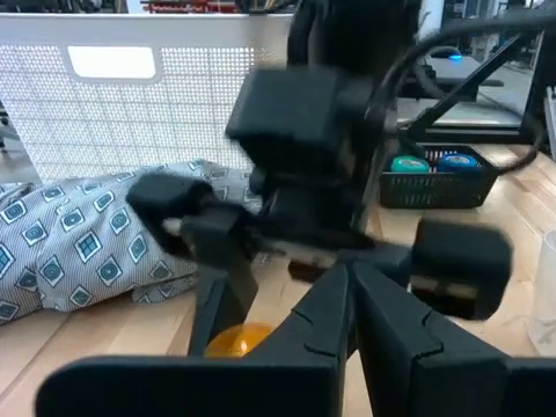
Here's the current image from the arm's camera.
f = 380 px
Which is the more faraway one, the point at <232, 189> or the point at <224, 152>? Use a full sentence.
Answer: Between the point at <232, 189> and the point at <224, 152>, the more distant from the lens is the point at <224, 152>.
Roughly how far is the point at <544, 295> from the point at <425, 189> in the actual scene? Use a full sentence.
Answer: A string stretched from the point at <544, 295> to the point at <425, 189> would measure 22.3cm.
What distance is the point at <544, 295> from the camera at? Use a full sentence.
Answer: The camera sees the point at <544, 295> at a depth of 25.9cm.
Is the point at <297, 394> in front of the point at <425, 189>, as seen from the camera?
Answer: yes
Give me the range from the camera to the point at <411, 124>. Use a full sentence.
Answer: Seen from the camera, the point at <411, 124> lies at a depth of 72.7cm.
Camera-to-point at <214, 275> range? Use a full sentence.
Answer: The depth at the point at <214, 275> is 18.1cm.
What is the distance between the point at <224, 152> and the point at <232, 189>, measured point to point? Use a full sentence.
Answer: The Euclidean distance from the point at <224, 152> to the point at <232, 189> measures 7.7cm.
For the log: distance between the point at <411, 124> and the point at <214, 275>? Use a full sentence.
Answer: The distance of the point at <411, 124> from the point at <214, 275> is about 65.3cm.
